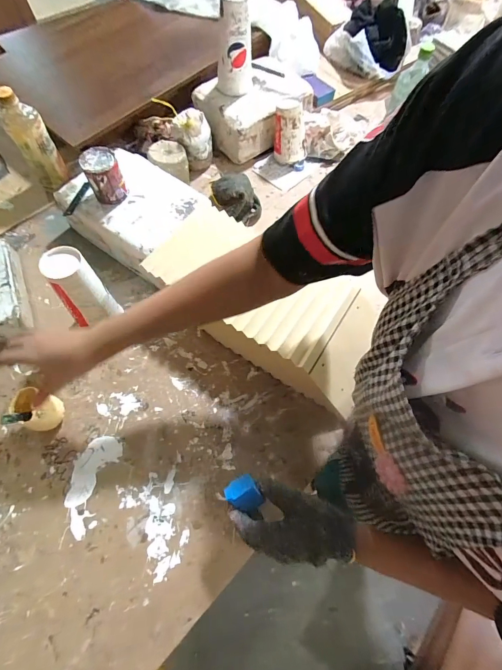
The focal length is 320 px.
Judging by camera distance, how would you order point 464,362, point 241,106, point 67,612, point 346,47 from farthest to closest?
point 346,47, point 241,106, point 67,612, point 464,362

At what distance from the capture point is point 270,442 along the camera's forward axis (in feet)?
1.76

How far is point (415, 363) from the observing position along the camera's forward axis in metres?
0.25

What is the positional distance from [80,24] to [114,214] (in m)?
0.66

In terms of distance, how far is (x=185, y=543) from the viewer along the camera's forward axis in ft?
1.51

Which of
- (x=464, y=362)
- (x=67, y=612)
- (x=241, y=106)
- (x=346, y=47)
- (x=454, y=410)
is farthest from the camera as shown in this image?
(x=346, y=47)

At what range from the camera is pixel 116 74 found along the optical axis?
81.9 cm

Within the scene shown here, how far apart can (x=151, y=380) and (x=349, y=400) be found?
0.35 metres

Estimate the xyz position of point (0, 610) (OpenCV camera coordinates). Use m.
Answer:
(-0.342, 0.378, 0.418)

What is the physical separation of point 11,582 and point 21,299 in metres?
0.46

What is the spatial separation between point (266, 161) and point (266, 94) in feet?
0.51

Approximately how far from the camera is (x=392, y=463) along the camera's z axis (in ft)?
0.97

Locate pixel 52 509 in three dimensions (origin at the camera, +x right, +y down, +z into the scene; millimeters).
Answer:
(-305, 271, 481)

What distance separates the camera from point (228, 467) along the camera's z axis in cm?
51.2

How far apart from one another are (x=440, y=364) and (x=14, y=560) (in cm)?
60.7

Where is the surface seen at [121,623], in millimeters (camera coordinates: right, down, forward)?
(-175, 393, 415)

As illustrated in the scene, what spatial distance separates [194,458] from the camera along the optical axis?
0.52m

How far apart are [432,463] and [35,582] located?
54.2 centimetres

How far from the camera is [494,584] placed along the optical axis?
0.802 ft

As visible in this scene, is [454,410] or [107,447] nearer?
[454,410]

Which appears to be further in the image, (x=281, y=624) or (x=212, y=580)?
(x=281, y=624)

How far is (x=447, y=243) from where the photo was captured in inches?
9.95

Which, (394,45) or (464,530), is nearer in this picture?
(464,530)
